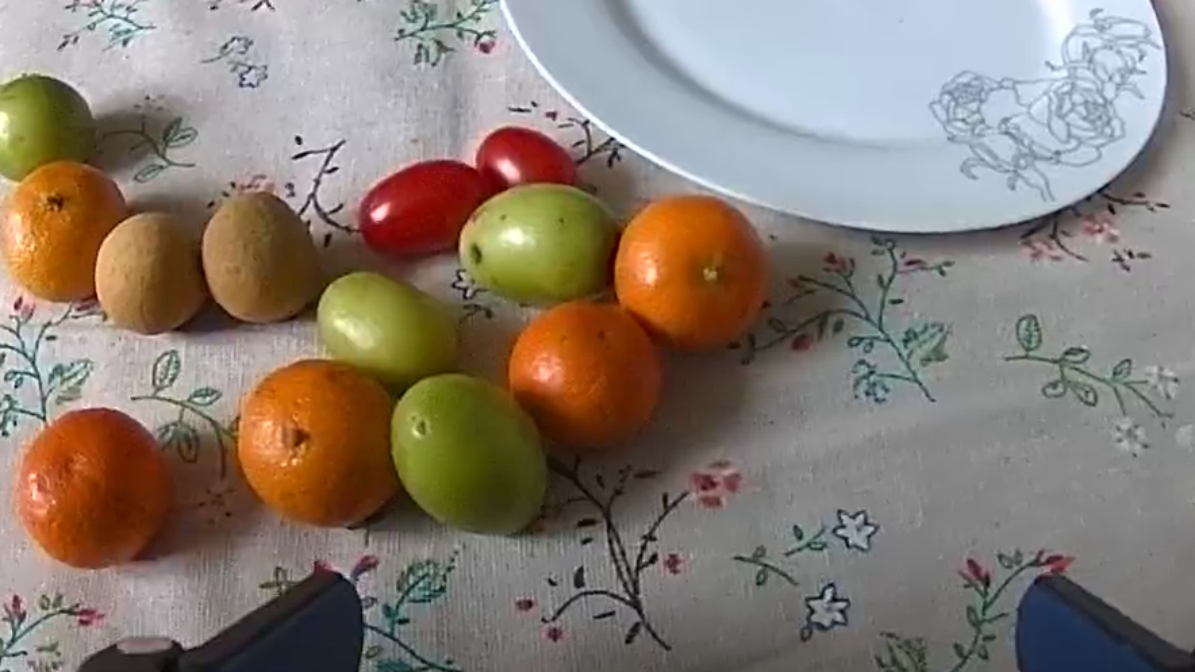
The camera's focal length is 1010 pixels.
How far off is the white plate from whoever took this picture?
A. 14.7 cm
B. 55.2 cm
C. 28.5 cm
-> C
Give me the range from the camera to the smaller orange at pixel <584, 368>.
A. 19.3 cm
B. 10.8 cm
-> A
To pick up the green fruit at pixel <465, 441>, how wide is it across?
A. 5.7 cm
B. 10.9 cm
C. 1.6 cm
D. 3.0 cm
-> D
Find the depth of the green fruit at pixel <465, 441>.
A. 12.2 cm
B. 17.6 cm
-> B
